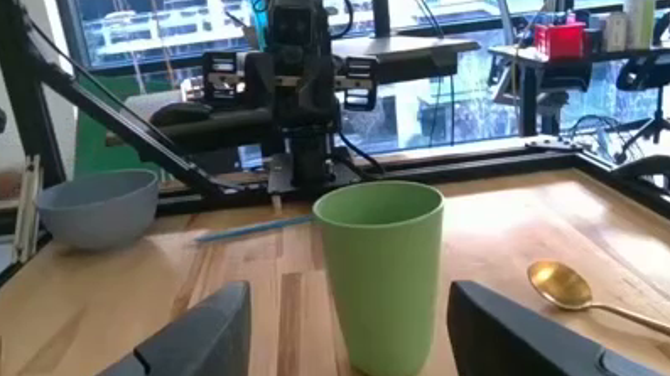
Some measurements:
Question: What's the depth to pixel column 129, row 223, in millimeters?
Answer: 628 millimeters

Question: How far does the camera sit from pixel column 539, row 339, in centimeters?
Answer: 7.9 centimeters

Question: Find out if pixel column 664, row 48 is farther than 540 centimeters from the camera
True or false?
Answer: false

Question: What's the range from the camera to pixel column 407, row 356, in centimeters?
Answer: 36.3 centimeters

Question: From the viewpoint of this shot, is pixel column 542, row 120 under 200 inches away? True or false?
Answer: true

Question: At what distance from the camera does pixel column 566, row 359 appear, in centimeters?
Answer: 7.3 centimeters

